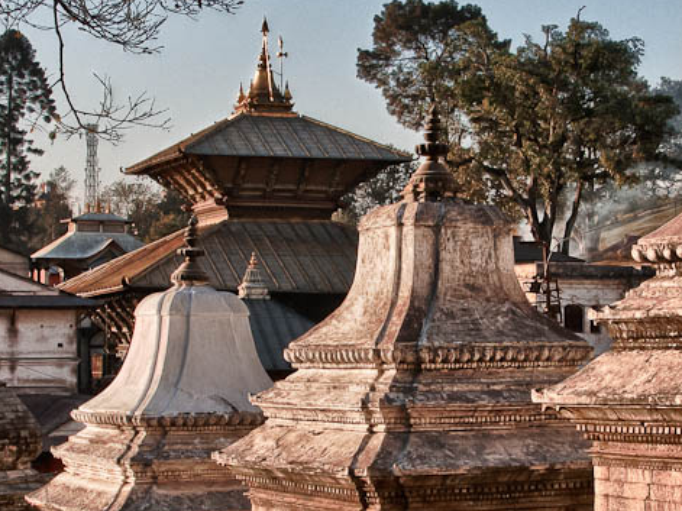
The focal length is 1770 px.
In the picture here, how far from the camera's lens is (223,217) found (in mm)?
38827

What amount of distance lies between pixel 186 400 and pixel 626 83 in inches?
834

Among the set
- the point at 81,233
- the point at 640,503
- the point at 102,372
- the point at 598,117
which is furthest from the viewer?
the point at 81,233

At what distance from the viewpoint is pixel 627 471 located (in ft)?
36.9

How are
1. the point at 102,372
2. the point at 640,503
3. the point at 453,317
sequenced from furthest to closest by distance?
the point at 102,372
the point at 453,317
the point at 640,503

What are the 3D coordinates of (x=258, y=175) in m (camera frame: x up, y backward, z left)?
(1.71, -38.41, 1.78)

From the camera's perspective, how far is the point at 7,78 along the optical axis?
6716 centimetres

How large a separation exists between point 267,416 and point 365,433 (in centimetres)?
182

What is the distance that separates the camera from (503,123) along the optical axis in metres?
36.4

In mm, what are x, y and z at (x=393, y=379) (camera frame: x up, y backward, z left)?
(-994, -14064, -416)

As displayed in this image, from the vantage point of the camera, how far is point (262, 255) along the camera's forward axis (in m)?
37.5

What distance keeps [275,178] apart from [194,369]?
2086 cm

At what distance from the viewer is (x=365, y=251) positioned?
1510cm

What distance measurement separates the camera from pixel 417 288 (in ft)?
48.2

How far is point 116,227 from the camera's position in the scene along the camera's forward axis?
6655 centimetres

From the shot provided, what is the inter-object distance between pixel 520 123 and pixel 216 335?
19.1 metres

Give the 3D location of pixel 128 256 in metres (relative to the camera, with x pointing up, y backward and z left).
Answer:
(-0.04, -41.98, 5.04)

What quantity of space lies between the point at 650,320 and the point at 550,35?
26.8 metres

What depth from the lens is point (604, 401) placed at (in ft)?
36.6

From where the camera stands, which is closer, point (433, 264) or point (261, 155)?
point (433, 264)

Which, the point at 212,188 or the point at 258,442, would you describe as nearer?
the point at 258,442

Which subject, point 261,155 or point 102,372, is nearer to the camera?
point 261,155

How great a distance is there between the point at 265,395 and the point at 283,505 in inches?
44.0
